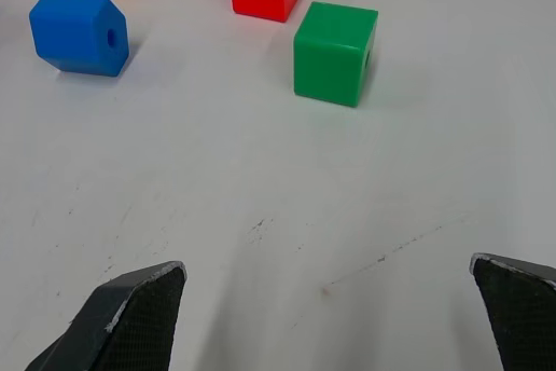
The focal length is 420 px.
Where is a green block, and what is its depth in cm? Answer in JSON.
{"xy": [334, 52], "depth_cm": 16.5}
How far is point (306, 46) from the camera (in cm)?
16.6
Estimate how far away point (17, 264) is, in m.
0.146
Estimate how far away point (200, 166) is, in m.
0.168
